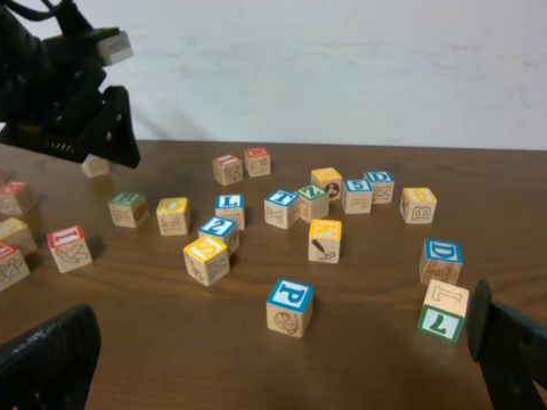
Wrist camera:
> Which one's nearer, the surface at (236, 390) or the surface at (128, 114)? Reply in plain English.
Of the surface at (236, 390) and the surface at (128, 114), the shallower in depth is the surface at (236, 390).
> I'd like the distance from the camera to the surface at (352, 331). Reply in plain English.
The camera sees the surface at (352, 331) at a depth of 293 mm.
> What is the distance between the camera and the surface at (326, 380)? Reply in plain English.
The camera sees the surface at (326, 380) at a depth of 259 mm.
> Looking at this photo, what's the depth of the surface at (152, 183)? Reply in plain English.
The depth at the surface at (152, 183) is 510 mm.
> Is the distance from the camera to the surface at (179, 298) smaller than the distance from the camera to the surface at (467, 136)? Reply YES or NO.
YES.
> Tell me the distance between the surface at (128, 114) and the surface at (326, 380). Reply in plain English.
Measured in 3D, the distance from the surface at (128, 114) to the surface at (326, 380) is 277 mm.
